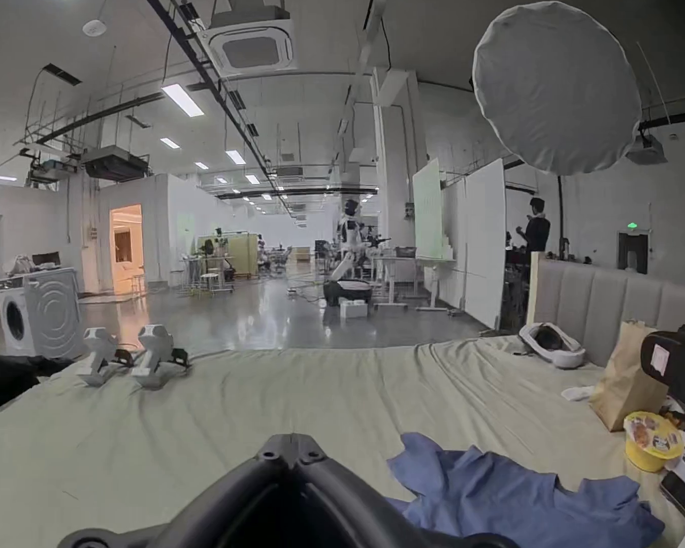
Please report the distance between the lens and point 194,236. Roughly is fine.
Relative to the camera, point 194,236 sits at a depth of 677 cm.
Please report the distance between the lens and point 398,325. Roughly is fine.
Relative to the camera, point 398,325 sits at a depth of 320 cm.
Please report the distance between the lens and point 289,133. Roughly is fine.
Relative to the camera, point 289,133 sits at a depth of 706 cm.
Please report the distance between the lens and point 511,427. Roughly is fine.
Relative to the camera, point 511,427 sits at a depth of 52 cm.
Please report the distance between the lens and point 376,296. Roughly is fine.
Relative to the camera, point 376,296 sits at a depth of 454 cm.
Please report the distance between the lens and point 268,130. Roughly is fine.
Relative to the camera, point 268,130 sits at a depth of 685 cm.
